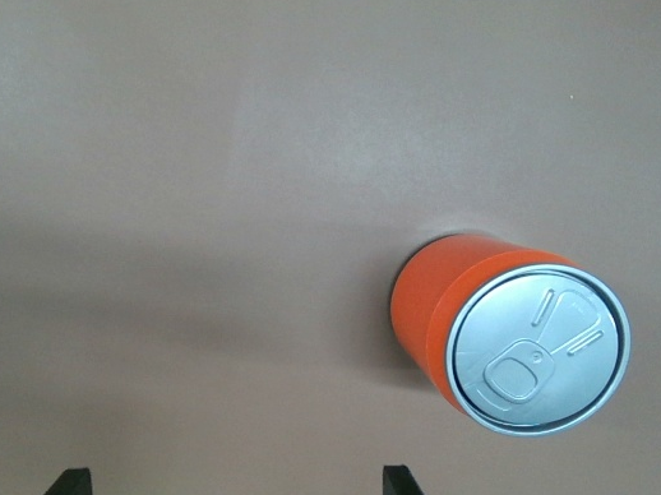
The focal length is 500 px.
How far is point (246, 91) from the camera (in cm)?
60.6
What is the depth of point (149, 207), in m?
0.64
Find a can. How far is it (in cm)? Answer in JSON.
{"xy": [518, 336], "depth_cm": 44.8}
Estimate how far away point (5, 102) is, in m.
0.62
